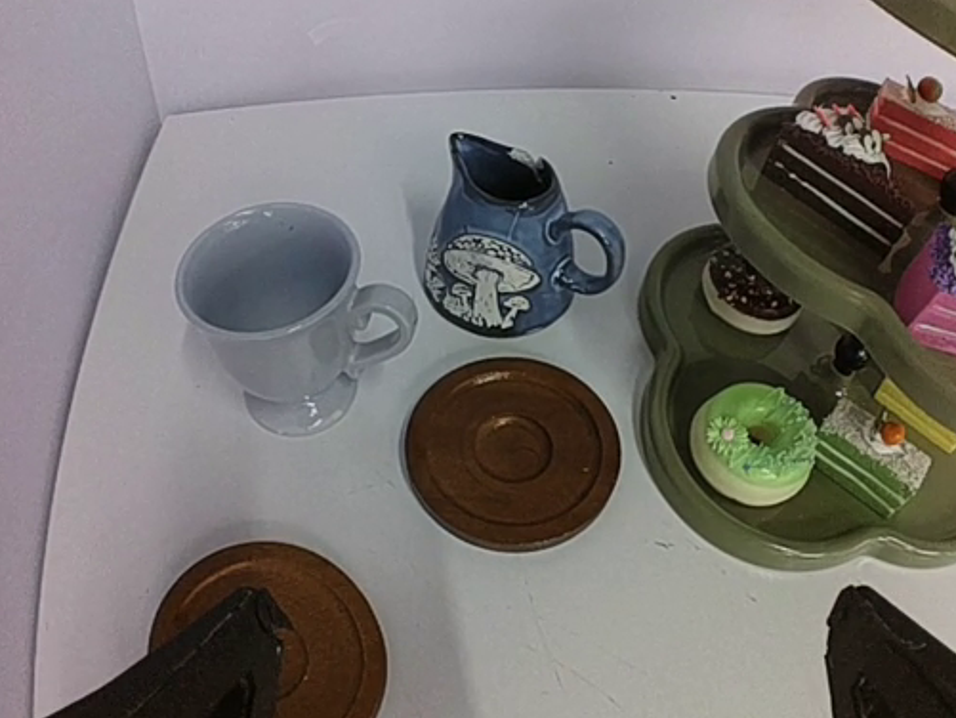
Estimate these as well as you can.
(1) After a vertical flip (top swapped with bottom), which half of the image would the white mug be in, left or right?
A. right
B. left
Solution: B
(2) Would the white mug survive a crop that discards the right half of the image?
A. yes
B. no
Solution: A
